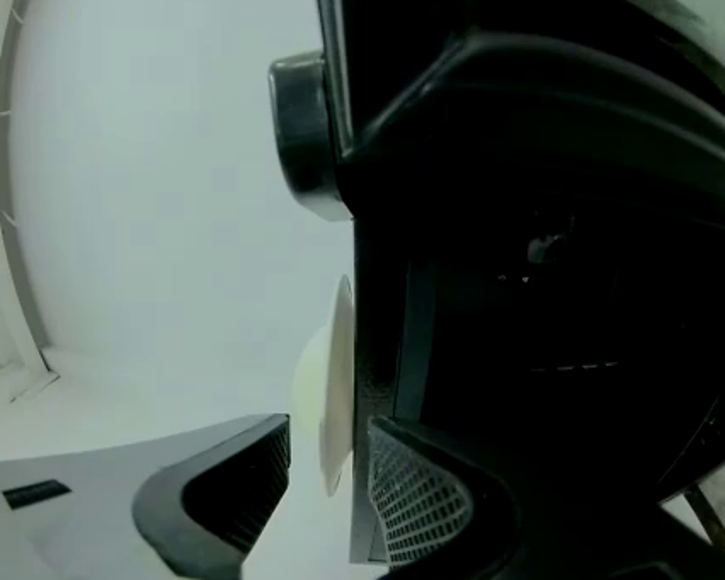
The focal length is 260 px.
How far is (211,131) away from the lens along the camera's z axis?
550mm

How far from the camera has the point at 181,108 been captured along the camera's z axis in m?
0.520

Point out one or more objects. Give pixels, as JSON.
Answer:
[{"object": "plate", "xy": [332, 375]}]

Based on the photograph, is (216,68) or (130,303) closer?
(216,68)

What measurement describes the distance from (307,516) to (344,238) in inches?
26.96

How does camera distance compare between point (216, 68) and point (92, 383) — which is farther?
point (92, 383)

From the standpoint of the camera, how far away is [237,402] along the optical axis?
30.90 inches

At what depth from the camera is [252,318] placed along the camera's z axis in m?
0.705

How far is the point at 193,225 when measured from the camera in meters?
0.626

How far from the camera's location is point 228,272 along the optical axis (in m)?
0.667

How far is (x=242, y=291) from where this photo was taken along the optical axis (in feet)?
2.236

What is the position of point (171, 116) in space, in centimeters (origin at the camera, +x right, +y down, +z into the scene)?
(-52.3, -50.4, 52.5)

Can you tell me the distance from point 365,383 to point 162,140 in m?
0.856

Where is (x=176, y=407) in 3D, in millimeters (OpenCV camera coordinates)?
(-707, 460, 778)

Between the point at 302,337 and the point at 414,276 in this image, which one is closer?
the point at 414,276

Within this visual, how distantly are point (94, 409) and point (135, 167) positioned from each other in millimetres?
969

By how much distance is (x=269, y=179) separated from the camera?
59.5 cm

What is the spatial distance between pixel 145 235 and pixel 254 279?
40.7 centimetres
